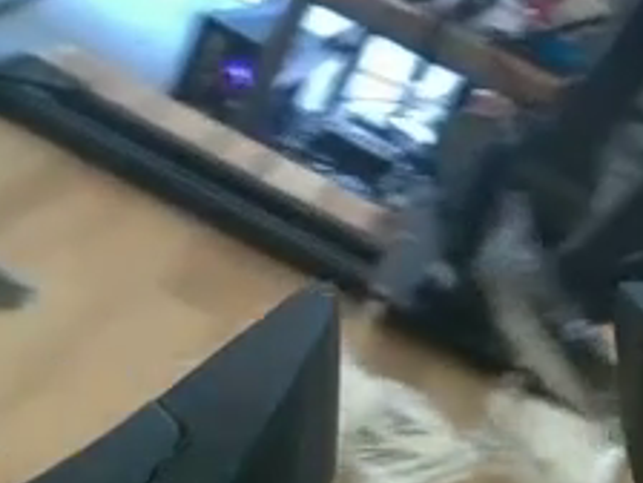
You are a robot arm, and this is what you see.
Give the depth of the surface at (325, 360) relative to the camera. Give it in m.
roughly 0.089m
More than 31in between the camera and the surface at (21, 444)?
no
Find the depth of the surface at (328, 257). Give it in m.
roughly 0.662m
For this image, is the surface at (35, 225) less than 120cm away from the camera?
yes
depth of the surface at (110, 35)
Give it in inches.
roughly 128.8in
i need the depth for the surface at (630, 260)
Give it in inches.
roughly 6.4in
